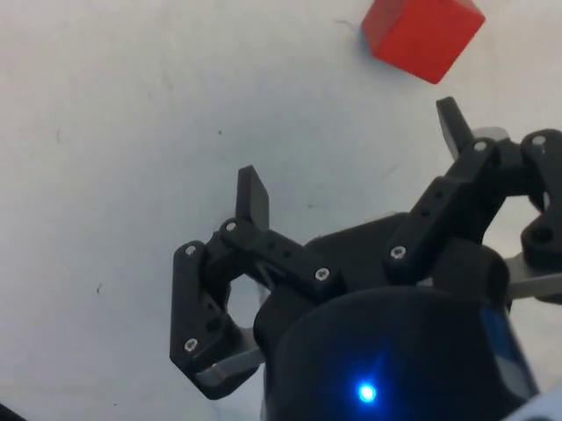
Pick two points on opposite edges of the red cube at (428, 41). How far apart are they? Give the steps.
Real size ~ 6.1 cm
Edge pixels: (367, 41), (469, 41)
Size in pixels = 469 - 367 = 102 px
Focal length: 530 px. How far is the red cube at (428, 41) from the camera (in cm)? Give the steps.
Distance = focal length * real size / size in pixels = 530 * 6.1 / 102 = 31.7 cm
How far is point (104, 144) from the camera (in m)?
0.416
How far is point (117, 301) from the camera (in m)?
0.537
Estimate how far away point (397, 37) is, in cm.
31.9
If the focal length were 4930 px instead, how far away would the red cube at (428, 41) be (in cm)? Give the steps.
Distance = focal length * real size / size in pixels = 4930 * 6.1 / 102 = 294.8 cm
